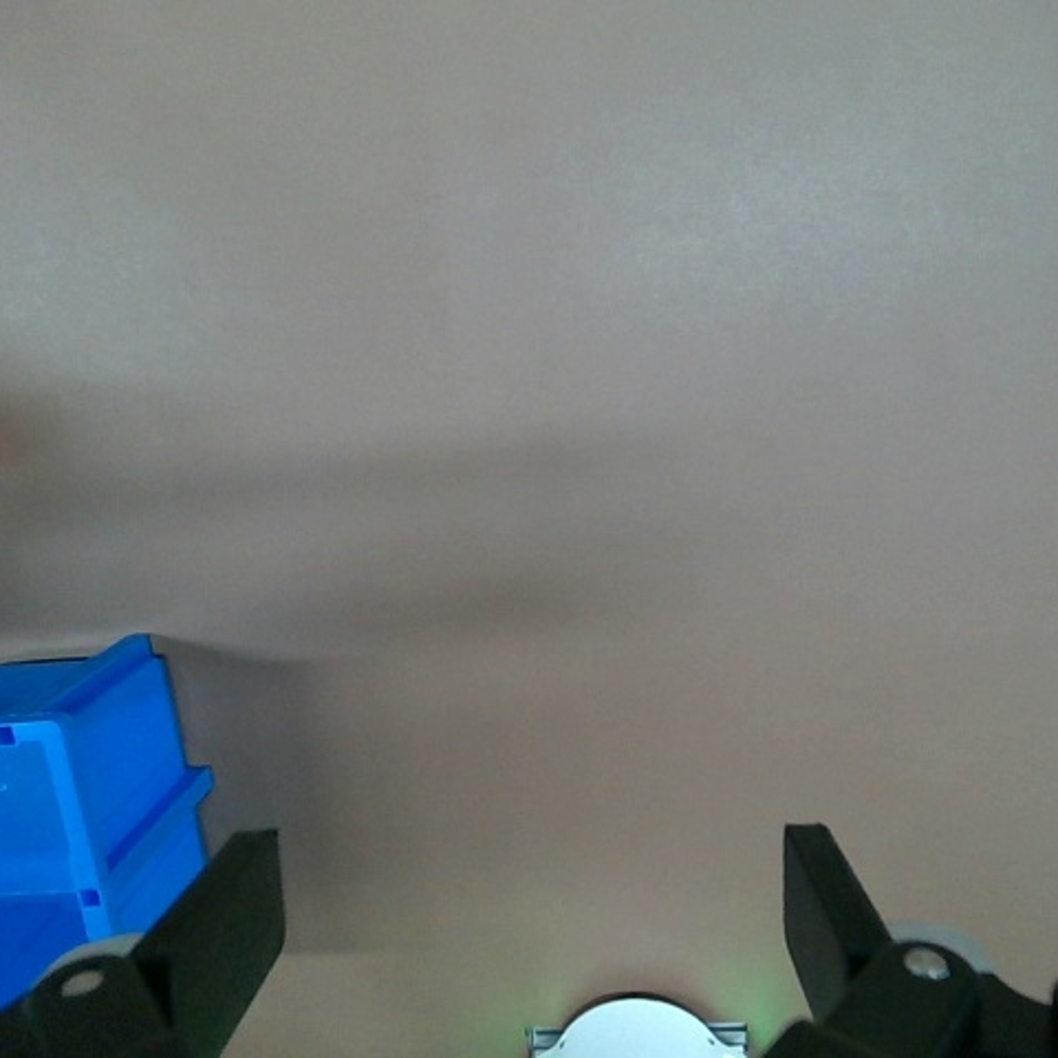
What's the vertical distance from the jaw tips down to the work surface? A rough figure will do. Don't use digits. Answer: forty-five centimetres
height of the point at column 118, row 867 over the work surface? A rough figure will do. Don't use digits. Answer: thirteen centimetres
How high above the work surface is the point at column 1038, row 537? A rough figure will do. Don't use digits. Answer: zero centimetres
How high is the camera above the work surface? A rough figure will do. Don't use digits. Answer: fifty-nine centimetres
